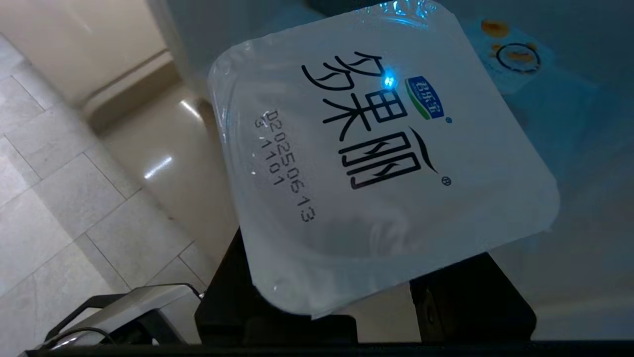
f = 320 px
Query: Which object, the spot at pixel [181, 84] or the spot at pixel [200, 55], has more distance to the camera? Answer in a sentence.
Result: The spot at pixel [181, 84] is farther.
Query: For the spot at pixel [141, 56] and the spot at pixel [211, 230], whose distance to the camera is larger? Answer in a sentence.
Result: The spot at pixel [141, 56] is more distant.
Query: does the spot at pixel [528, 44] sit closer to the lens than the spot at pixel [184, 273] does
Write 1 for yes and 0 for no.
Result: 1
Query: Depth reading at the spot at pixel [202, 127]? Tell me briefly.
Result: 35.2 centimeters.
Query: Please estimate how far the spot at pixel [181, 84] lies from the spot at pixel [202, 127]. Tell me briefly.
Result: About 5.9 centimeters.
Query: Not the pixel distance, the real one: how far is the spot at pixel [528, 44] from the spot at pixel [200, 55]? Tell me briefly.
Result: Straight line: 26.9 centimeters.
